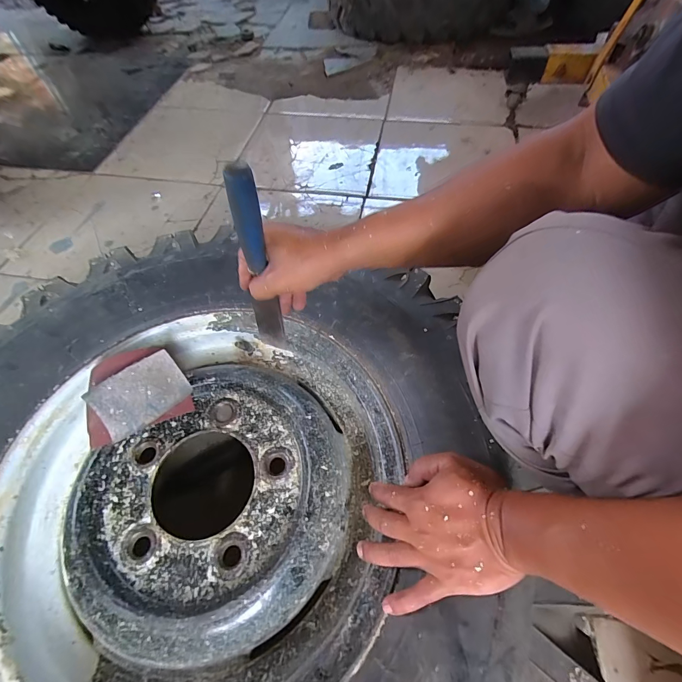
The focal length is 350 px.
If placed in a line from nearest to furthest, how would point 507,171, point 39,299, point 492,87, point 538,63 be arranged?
1. point 507,171
2. point 39,299
3. point 538,63
4. point 492,87

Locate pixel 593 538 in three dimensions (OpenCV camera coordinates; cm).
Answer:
(14.2, 11.2, 19.7)

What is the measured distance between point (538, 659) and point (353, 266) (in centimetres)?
35.9

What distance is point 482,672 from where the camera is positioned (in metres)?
0.261

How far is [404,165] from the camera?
978 mm

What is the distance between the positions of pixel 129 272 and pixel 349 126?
0.928 metres

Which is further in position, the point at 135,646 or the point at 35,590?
the point at 35,590

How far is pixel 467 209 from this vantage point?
29.3 cm

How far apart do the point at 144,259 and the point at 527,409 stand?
528 mm

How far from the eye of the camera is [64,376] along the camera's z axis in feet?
1.442

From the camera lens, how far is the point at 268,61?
1384 mm

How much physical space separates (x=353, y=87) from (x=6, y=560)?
1.441 m

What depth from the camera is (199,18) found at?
1.617 metres

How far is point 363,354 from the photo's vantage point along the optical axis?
0.439 m

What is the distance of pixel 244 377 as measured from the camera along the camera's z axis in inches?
17.58

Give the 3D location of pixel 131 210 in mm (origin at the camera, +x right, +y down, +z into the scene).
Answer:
(-559, -349, 931)

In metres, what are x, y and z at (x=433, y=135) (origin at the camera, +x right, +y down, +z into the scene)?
(0.285, -0.631, 1.074)

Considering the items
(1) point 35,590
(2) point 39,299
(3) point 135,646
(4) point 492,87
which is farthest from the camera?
(4) point 492,87

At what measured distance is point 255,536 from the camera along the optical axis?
14.39 inches

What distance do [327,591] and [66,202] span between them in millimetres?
1134

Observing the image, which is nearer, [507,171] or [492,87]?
[507,171]

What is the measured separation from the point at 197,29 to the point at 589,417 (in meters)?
2.182

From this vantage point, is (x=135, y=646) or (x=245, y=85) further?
(x=245, y=85)
